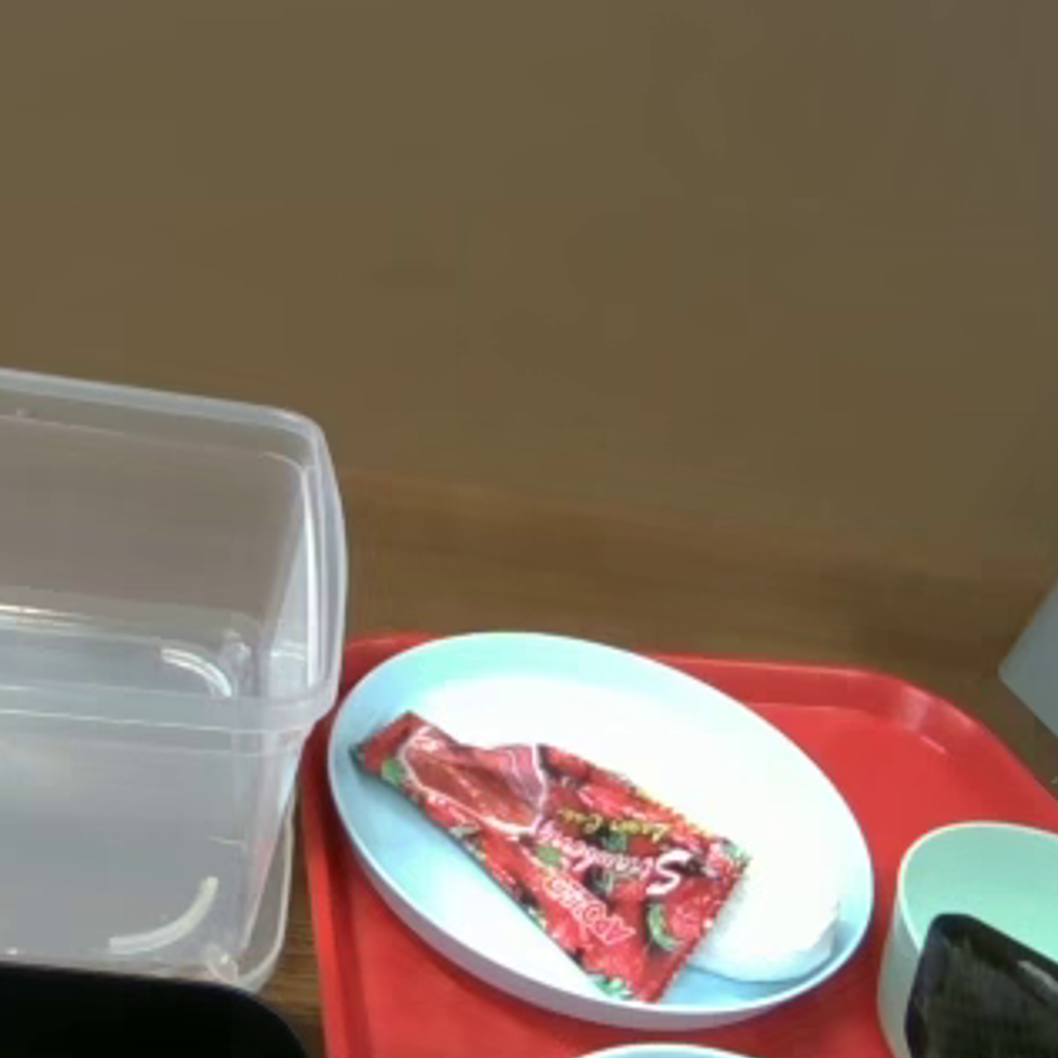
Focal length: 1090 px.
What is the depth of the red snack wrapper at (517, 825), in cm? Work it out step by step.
Actual size ~ 13.0 cm
Edge pixels: (371, 736), (700, 937)
Size in the image = sqrt((700 - 371)**2 + (937 - 736)**2) = 386 px
Depth = focal length * actual size / size in the image = 1090 * 13.0 / 386 = 36.7 cm
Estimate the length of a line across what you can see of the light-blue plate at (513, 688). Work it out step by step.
Actual size ~ 18.2 cm
Edge pixels: (330, 745), (864, 923)
Size in the image = sqrt((864 - 330)**2 + (923 - 745)**2) = 563 px
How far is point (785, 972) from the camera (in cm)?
32.9
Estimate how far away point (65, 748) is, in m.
0.302
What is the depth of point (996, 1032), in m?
0.082
